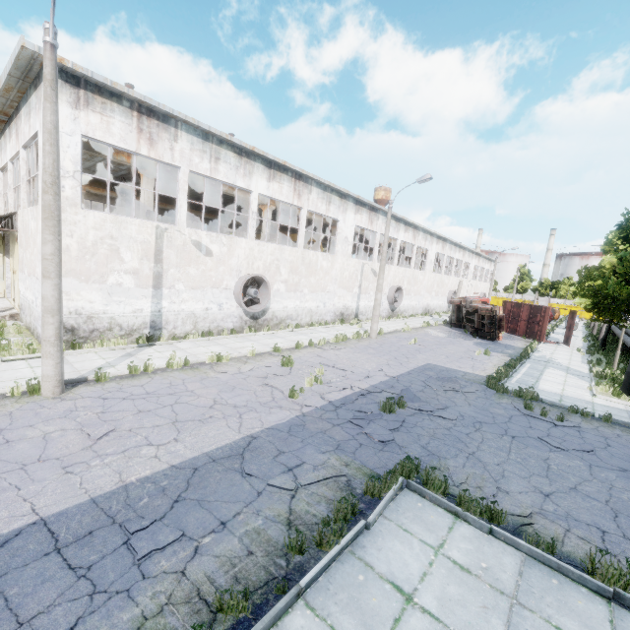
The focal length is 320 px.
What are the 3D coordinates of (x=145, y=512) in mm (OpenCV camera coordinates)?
(-2664, 3096, 4941)

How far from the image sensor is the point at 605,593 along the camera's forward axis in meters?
4.32

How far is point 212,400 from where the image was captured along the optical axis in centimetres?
917

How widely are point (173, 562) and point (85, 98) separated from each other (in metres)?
14.6

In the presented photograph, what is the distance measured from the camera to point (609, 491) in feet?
22.3

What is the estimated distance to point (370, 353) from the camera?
16.8m

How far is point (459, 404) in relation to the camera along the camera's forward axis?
1094cm

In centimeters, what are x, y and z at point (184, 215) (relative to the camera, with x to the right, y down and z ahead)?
(-610, -467, 1473)

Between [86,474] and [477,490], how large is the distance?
742 centimetres

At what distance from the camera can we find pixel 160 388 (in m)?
9.61

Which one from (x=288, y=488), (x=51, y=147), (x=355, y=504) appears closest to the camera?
(x=355, y=504)

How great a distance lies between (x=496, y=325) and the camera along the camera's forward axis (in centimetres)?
2484

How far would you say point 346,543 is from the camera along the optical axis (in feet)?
15.2

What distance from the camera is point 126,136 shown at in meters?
12.5

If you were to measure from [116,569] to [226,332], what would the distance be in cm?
1371

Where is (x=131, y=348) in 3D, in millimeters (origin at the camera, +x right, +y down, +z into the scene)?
(-7695, 1423, 13203)

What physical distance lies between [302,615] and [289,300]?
705 inches

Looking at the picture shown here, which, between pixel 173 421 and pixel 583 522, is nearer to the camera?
pixel 583 522

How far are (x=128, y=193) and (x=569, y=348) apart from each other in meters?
40.3

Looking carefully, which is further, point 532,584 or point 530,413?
point 530,413

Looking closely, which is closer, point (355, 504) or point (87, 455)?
point (355, 504)

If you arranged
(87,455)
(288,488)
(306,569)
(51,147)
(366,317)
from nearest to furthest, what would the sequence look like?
(306,569) < (288,488) < (87,455) < (51,147) < (366,317)

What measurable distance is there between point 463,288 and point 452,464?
4804 centimetres
